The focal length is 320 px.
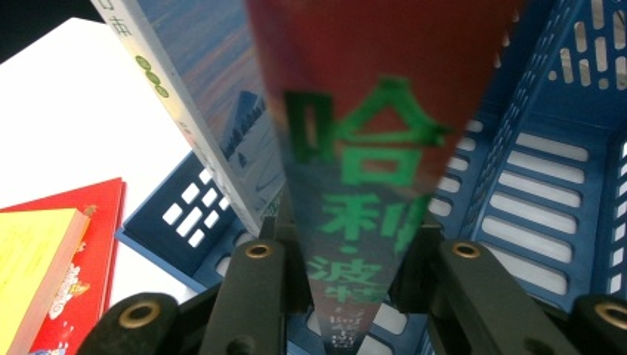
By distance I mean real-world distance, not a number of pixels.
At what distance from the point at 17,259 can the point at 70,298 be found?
0.053 m

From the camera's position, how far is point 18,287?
0.232 metres

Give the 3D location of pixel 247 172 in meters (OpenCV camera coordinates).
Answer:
(-0.041, -0.003, 0.203)

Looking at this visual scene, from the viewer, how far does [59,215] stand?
264mm

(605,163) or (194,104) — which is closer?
(194,104)

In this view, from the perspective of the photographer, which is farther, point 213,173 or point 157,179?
point 157,179

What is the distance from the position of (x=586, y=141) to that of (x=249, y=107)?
274 mm

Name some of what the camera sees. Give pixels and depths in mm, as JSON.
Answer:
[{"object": "red book", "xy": [86, 244], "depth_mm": 266}, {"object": "blue file rack", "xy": [546, 161], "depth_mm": 263}, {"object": "yellow book", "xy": [28, 250], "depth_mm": 249}]

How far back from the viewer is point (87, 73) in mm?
438

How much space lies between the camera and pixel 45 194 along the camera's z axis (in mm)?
318

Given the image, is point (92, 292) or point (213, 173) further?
point (92, 292)

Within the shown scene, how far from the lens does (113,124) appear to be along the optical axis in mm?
367

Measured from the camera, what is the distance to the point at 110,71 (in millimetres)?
433

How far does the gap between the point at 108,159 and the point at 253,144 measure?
0.737 ft

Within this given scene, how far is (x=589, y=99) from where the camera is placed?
0.243 metres

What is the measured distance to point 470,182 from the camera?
10.23 inches

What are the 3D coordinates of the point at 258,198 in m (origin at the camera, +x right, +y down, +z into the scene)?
(-0.038, 0.015, 0.223)

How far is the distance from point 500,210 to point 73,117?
0.465 m
